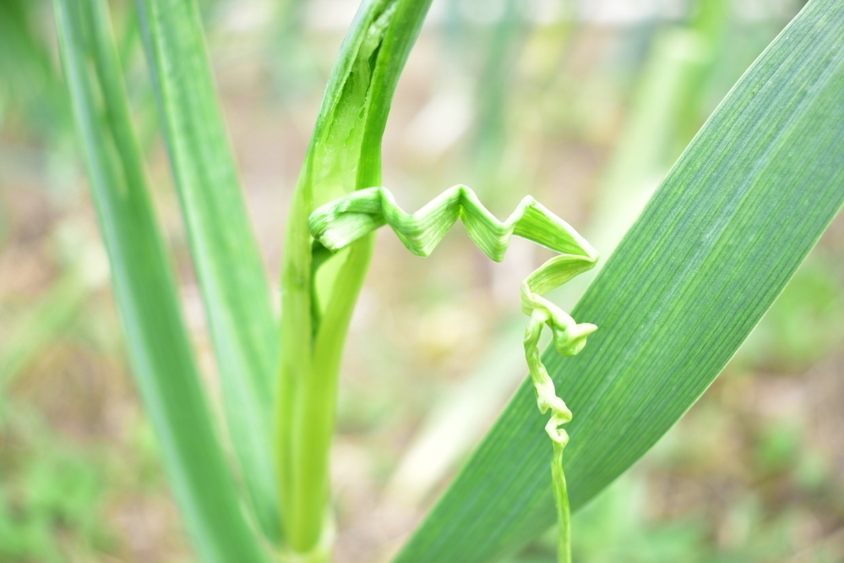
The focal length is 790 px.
Query: Any idea how far the surface at <790, 50> is from the curled leaf spiral at <493, 243>? Round it.
Result: around 9 cm
Query: The surface at <72, 30> nearer to the lens than the curled leaf spiral? Yes or no?
Result: no
Query: For the log: distance between the surface at <72, 30> and the surface at <773, 114>? Round it.
Result: around 21 cm
Query: 14 cm — is the surface at <790, 50> closer than that to the camera? Yes or no?
Result: no
Query: Where along the depth axis is the surface at <612, 308>, counting from the camera? Round it.
Result: around 21 cm
Query: I'd like the distance from the camera to the surface at <773, 114>. Round it.
Result: around 19 cm
